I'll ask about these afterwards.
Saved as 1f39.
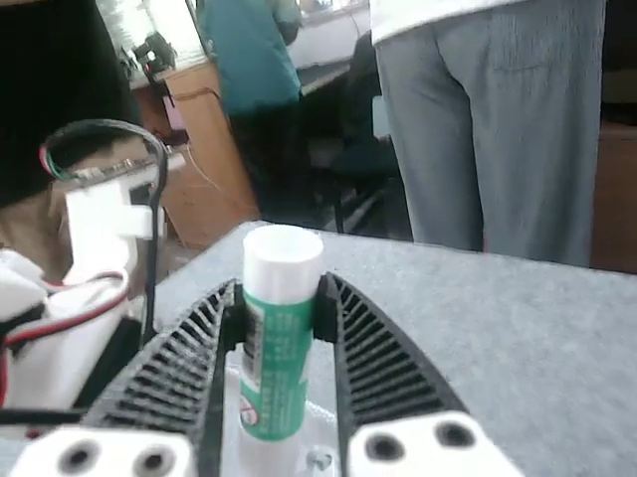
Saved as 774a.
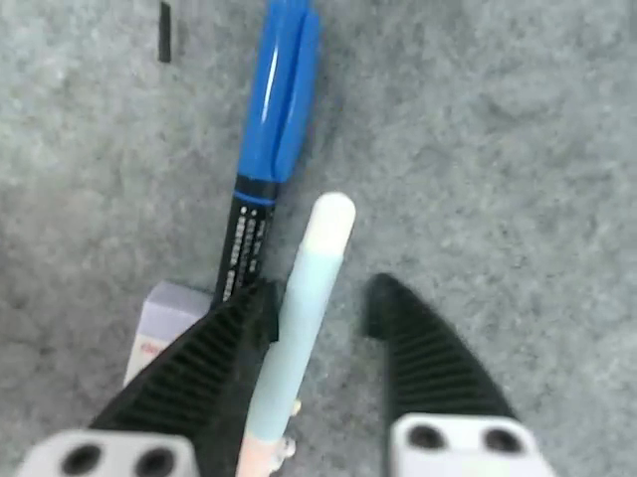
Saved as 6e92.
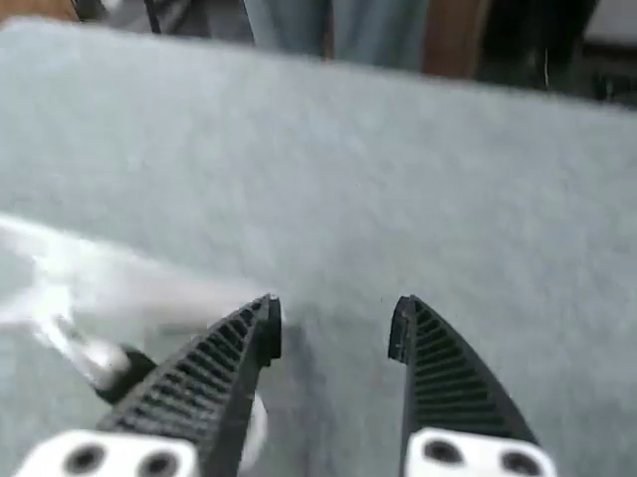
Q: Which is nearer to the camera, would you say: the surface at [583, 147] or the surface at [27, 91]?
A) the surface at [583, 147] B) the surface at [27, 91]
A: A
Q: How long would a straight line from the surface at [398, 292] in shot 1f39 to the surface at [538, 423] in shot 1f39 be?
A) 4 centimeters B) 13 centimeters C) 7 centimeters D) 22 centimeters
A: D
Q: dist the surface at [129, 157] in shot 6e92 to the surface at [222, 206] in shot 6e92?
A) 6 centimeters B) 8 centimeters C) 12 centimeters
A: C
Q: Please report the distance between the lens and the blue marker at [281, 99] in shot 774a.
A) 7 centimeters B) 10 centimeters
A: B
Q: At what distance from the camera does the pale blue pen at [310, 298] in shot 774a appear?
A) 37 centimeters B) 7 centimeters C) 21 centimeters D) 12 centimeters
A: D
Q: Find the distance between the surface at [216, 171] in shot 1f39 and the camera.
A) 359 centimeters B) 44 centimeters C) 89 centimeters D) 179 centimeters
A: D
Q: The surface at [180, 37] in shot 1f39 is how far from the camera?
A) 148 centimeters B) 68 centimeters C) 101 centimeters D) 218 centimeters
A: D
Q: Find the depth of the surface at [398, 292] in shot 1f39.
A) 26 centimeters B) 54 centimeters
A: B
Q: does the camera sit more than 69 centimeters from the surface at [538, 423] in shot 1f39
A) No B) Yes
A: A
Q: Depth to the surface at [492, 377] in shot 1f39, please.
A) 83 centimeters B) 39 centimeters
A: B
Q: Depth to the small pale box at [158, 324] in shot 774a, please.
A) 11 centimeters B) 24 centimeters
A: A
